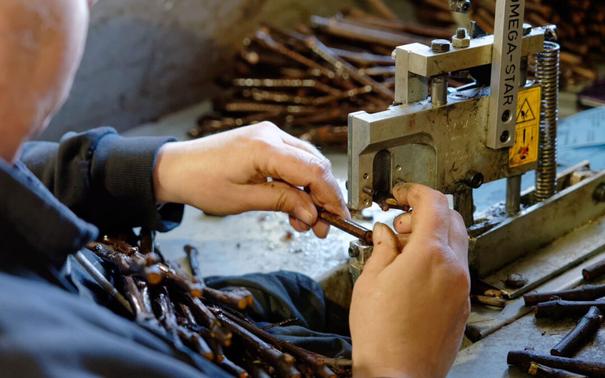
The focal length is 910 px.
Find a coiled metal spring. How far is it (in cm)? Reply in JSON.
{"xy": [547, 120], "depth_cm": 77.2}
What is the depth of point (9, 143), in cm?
51.6
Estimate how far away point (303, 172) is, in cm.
72.6
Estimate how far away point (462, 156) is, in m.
0.699
